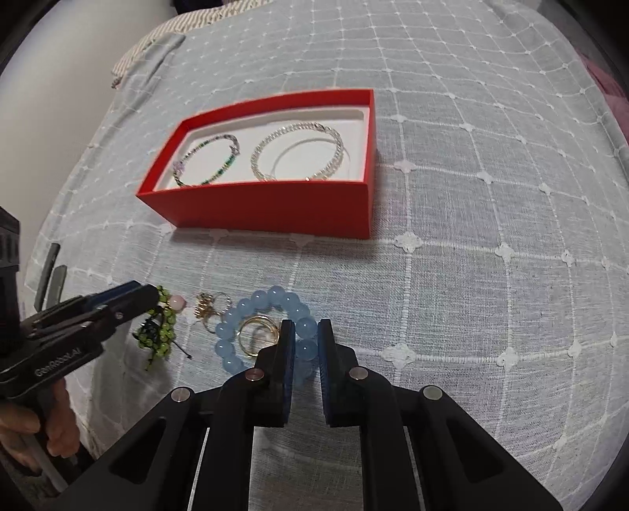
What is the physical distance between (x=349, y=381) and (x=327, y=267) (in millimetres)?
86

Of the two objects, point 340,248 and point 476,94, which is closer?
point 340,248

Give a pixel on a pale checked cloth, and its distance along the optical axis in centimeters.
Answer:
[472,236], 13.2 centimeters

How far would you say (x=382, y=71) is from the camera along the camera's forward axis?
0.24 meters

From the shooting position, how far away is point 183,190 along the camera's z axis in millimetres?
137

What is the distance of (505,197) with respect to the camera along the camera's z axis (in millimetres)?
135

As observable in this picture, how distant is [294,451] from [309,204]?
14.1 cm

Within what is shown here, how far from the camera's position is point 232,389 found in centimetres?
6.8

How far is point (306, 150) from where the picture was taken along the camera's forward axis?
5.89 inches

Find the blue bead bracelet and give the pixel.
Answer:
(244,307)

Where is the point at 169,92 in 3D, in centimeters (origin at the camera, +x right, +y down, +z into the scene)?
(-37.1, -46.2, 44.3)

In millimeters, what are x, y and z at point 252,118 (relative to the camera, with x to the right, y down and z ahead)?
(-45, -120, 168)

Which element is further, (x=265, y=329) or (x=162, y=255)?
(x=162, y=255)

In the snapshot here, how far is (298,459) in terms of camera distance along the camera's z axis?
0.342 feet

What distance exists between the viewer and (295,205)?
0.13 meters

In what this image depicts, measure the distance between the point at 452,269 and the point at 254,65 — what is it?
1.638 feet

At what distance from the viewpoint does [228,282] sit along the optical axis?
16.4cm

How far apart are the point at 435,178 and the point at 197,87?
515 millimetres
